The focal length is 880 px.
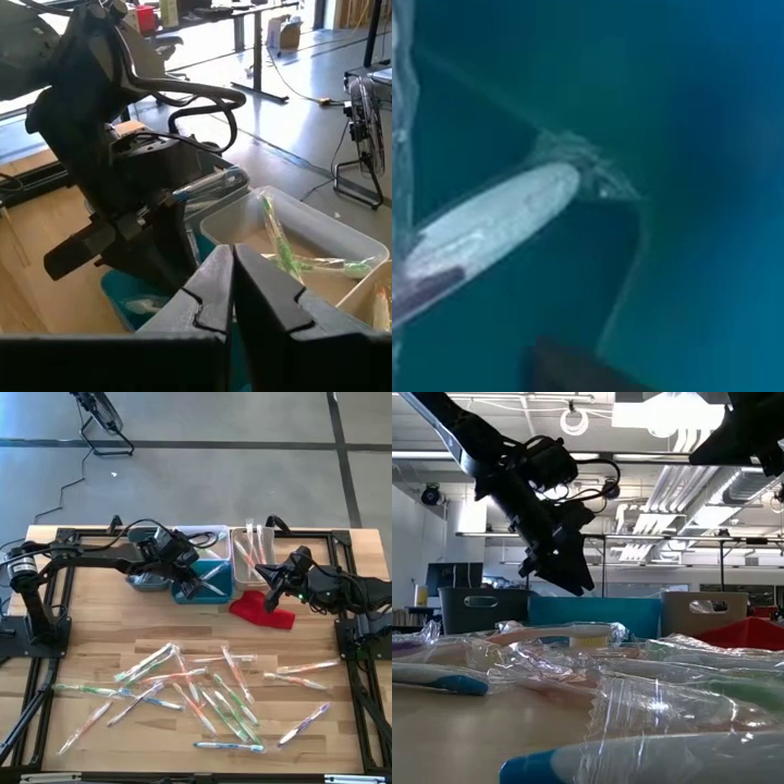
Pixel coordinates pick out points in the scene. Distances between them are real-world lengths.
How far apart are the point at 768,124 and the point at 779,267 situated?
0.110 feet

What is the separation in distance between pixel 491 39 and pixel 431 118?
2.2cm

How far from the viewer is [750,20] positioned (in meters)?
0.180

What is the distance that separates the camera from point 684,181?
211 millimetres

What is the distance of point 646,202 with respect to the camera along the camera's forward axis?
0.714 feet

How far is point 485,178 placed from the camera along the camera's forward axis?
20.6 centimetres

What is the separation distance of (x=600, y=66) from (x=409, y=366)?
0.250ft

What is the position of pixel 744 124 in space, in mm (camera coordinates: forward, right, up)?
(197, 30, 14)

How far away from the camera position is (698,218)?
20.7cm

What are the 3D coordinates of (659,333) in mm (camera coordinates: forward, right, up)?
(192, 14, -28)

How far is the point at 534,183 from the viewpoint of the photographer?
19.7cm

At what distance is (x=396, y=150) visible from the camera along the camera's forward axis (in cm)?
14.2

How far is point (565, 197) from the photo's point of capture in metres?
0.201

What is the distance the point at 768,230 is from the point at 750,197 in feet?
0.043

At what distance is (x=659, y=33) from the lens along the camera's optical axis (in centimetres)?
18.8

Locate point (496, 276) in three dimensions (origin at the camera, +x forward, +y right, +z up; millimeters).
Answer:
(201, -21, -18)
